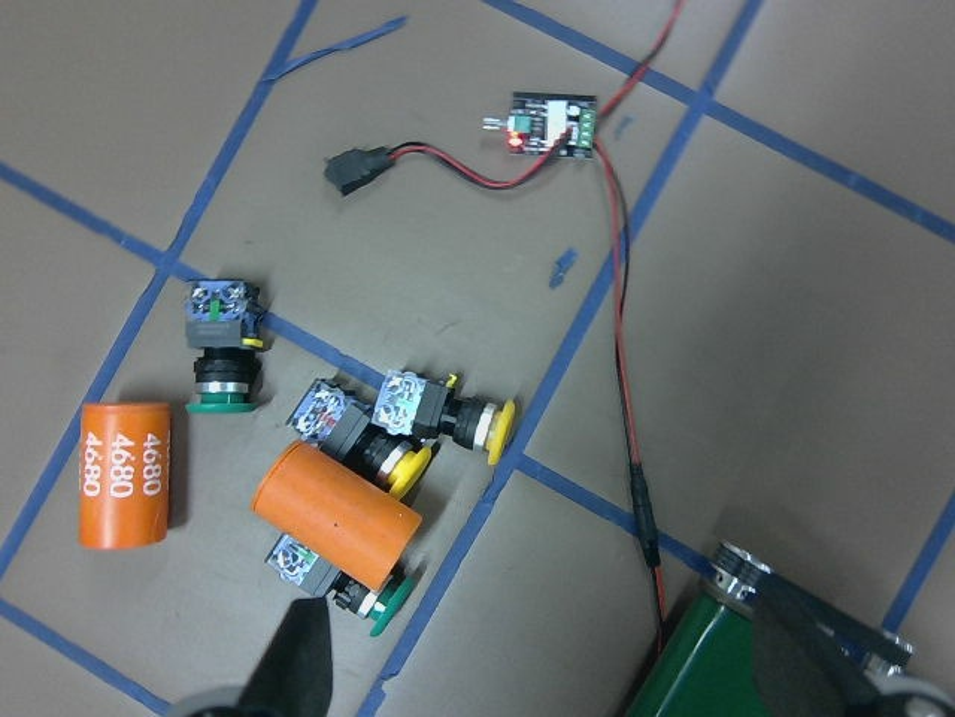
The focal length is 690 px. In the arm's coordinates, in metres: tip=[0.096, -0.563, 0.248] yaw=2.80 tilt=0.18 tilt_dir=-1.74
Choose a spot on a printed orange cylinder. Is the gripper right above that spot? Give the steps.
Printed orange cylinder: pixel (124, 436)
Where the gripper would land: (520, 485)
Gap right in the picture ~ -0.218 m
Gap up in the picture ~ 0.035 m
Picture right, in the arm's axes = (cos(yaw), sin(yaw)) = (cos(2.80), sin(2.80)) = (-0.942, 0.335)
Picture up, in the arm's axes = (-sin(yaw), cos(yaw)) = (-0.335, -0.942)
Move = gap right * picture right + gap up * picture up = -0.218 * (-0.942, 0.335) + 0.035 * (-0.335, -0.942) = (0.194, -0.106) m
New position = tip + move = (0.096, -0.563) + (0.194, -0.106) = (0.290, -0.669) m
Distance to move = sqrt(0.194**2 + (-0.106)**2) = 0.221 m
Lined up (within 0.02 m)? 0.221 >= 0.02, so no
